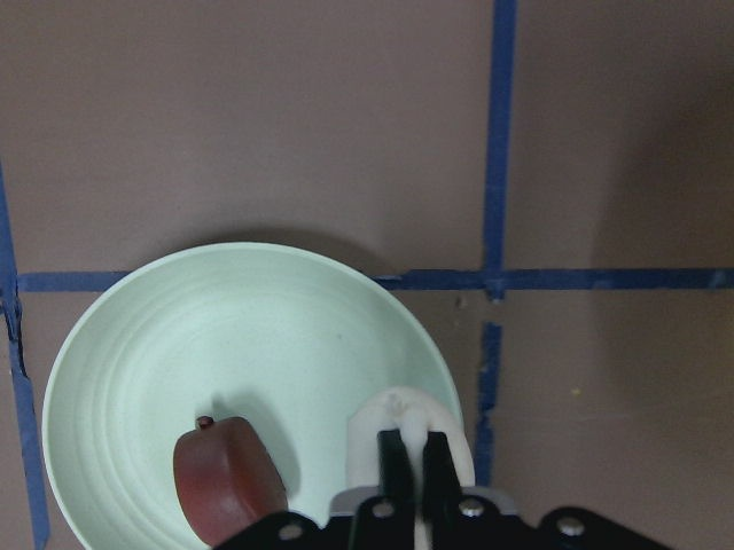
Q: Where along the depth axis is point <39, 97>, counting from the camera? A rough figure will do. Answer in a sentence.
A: The distance between the lens and point <39, 97> is 27 cm.
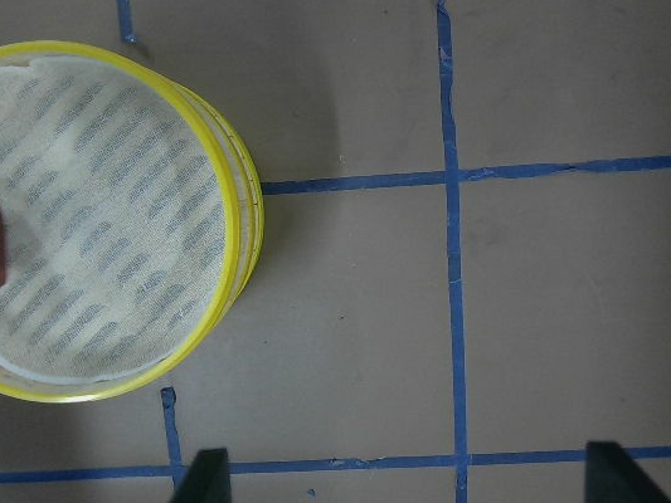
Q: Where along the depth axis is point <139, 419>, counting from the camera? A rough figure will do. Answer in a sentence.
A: The distance between the lens and point <139, 419> is 51 cm.
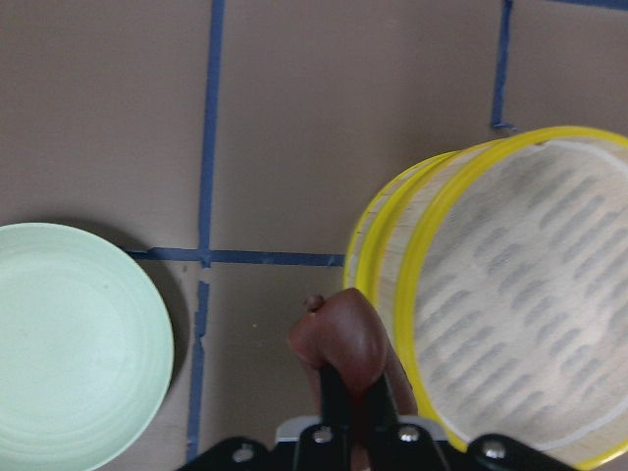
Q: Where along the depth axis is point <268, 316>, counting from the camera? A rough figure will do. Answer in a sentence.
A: The distance between the lens and point <268, 316> is 39 cm.
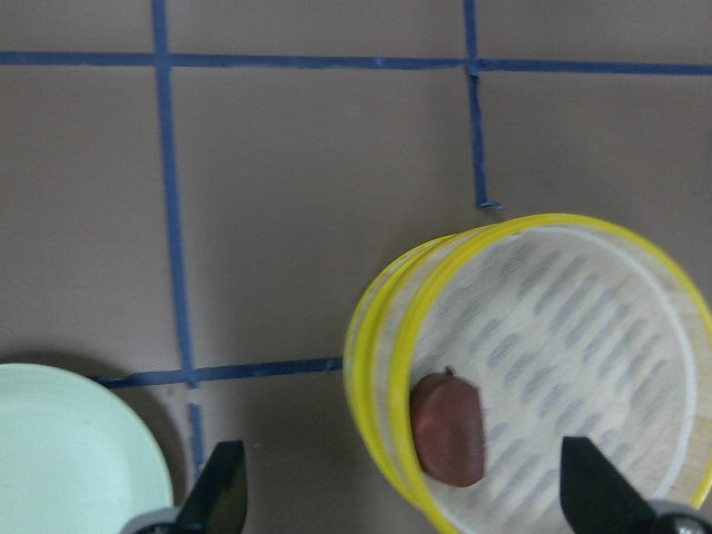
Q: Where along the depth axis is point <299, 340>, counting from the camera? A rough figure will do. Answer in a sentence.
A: The distance between the lens and point <299, 340> is 41 cm.
